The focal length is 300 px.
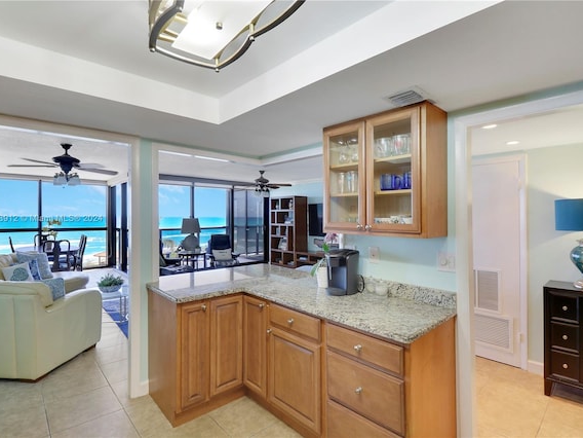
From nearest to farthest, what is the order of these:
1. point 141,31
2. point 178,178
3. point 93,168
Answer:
point 141,31
point 93,168
point 178,178

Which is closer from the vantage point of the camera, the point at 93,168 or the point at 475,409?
the point at 475,409

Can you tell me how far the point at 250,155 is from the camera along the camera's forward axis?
3.43 metres

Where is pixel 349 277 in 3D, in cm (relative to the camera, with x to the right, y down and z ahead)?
(42, 42, 219)

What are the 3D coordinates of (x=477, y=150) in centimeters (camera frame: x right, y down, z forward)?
(192, -70, 306)

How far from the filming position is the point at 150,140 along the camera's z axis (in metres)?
2.67

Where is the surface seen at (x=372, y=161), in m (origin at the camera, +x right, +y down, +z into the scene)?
(0.54, -0.38, 2.02)

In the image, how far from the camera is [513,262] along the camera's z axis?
9.96 feet

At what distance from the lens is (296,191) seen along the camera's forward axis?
26.1ft

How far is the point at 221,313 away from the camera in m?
2.38

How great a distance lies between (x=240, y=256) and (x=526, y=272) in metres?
7.02

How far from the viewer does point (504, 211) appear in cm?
310

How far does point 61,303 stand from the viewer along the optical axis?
10.1 ft

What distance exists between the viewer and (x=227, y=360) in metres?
2.42

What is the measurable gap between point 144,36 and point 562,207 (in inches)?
130

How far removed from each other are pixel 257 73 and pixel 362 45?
745mm

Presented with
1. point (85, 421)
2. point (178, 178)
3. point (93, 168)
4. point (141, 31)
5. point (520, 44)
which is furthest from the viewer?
point (178, 178)

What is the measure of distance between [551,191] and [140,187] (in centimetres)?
379

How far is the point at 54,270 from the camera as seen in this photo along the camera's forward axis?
7010mm

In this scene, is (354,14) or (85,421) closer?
(354,14)

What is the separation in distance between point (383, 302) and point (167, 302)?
157 centimetres

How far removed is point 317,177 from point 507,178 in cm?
395

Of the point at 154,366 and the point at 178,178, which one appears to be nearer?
the point at 154,366
